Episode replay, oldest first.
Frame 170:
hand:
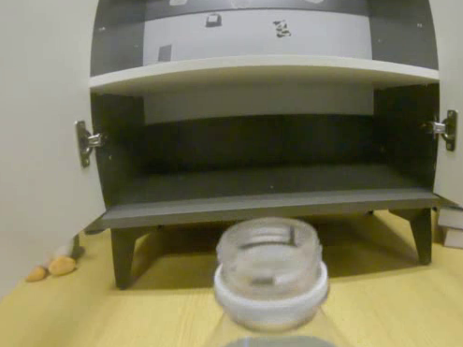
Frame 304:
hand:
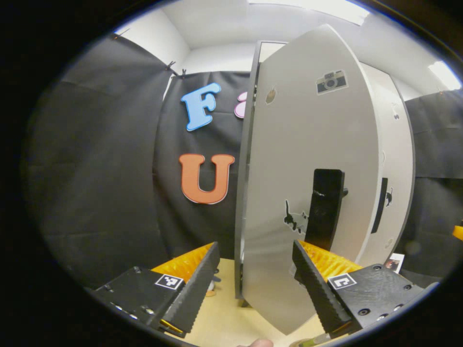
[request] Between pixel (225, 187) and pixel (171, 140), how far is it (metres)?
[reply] 0.470 m or so.
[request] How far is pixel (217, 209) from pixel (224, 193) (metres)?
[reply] Close to 0.114 m.
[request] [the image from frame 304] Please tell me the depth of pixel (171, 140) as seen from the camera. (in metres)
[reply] Somewhere near 0.891 m.
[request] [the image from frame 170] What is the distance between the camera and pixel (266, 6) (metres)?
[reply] 0.550 m or so.
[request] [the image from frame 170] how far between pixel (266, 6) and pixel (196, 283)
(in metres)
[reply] Looks like 0.622 m.
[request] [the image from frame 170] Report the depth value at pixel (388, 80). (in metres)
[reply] Maybe 0.376 m.
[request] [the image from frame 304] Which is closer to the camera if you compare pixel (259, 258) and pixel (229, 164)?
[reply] Pixel (259, 258) sits closer.
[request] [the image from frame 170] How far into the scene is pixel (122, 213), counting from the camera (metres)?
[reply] Somewhere near 0.356 m.
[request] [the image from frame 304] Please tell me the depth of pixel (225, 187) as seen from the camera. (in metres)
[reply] About 0.872 m from the camera.
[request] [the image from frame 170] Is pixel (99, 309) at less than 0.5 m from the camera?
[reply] Yes.
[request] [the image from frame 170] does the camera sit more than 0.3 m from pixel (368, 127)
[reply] Yes.
